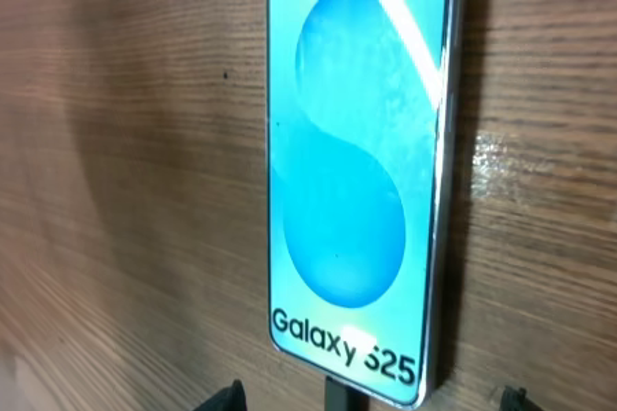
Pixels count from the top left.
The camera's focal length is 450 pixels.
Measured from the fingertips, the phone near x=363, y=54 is 92mm away.
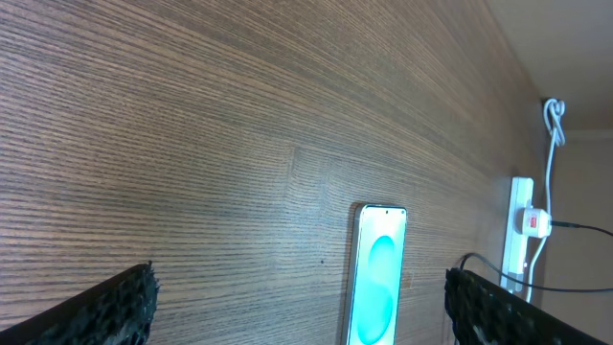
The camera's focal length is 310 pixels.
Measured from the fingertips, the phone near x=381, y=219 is 182mm away.
